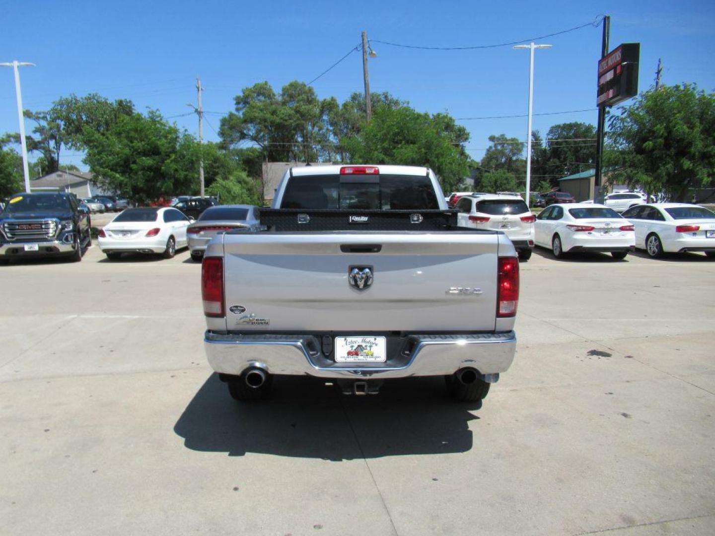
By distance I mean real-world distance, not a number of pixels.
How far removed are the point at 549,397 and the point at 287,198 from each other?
3273 mm

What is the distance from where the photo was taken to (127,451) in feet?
12.7

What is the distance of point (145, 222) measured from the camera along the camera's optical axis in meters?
14.7

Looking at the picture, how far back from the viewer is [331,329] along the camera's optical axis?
367cm

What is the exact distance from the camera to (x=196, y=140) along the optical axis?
902 inches

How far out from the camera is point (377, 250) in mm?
3549

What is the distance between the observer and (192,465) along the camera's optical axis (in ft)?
12.1

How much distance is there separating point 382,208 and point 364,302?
2636 mm

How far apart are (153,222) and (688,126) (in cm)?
1734

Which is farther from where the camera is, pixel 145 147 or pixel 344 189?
pixel 145 147

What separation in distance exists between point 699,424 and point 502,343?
1983mm

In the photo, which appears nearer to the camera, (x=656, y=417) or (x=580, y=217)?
(x=656, y=417)

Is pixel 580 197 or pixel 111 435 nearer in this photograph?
pixel 111 435

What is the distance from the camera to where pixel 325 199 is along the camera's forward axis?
19.6 feet

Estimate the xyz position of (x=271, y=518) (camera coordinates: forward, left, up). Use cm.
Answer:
(308, 48, -140)

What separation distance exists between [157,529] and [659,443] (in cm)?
341

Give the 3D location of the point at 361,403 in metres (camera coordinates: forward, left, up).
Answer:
(4.80, -0.03, -1.18)

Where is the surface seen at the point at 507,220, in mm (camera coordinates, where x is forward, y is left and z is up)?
(14375, -3899, 1235)

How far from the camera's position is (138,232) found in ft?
47.1

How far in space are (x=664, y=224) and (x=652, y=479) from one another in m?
13.1

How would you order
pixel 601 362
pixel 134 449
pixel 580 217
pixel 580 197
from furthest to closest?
1. pixel 580 197
2. pixel 580 217
3. pixel 601 362
4. pixel 134 449

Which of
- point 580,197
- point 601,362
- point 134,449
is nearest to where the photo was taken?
point 134,449

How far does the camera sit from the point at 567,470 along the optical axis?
3.61m
